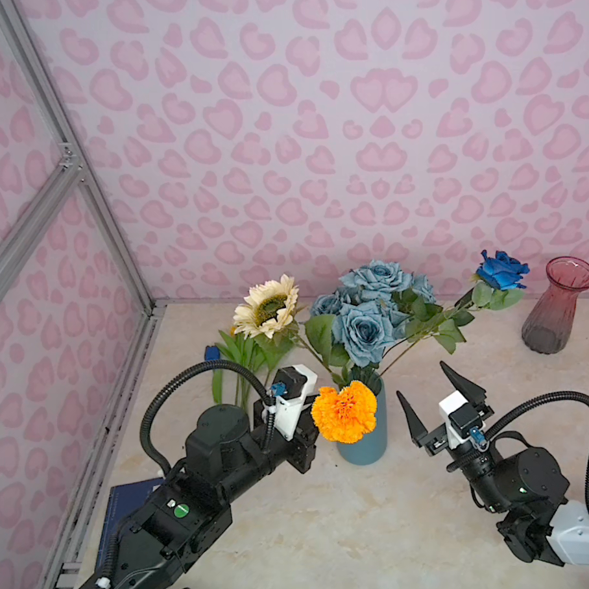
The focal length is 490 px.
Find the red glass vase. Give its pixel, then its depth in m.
(547, 328), 1.070 m
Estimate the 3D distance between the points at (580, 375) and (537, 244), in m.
0.323
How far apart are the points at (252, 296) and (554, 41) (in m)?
0.679
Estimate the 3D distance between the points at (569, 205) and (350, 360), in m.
0.687
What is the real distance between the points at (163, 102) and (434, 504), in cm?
89.1
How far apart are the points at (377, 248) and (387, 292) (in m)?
0.491
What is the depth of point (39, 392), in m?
0.865
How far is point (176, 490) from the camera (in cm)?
54.7
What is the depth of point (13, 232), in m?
0.780
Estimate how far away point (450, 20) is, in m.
0.806
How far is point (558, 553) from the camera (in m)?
0.598
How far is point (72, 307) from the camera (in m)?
0.961
